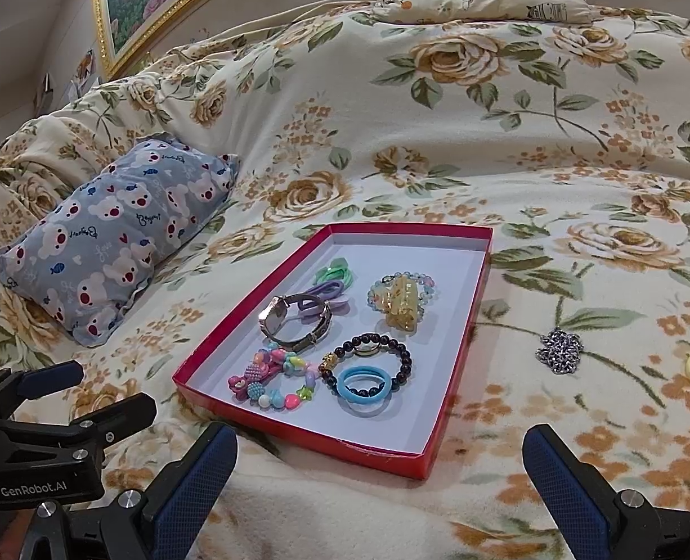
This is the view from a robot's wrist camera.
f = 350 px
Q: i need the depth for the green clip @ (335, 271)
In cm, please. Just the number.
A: 38.1
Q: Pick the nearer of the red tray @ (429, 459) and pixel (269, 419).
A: red tray @ (429, 459)
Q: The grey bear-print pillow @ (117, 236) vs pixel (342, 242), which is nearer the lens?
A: pixel (342, 242)
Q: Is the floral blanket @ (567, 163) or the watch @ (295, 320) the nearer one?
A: watch
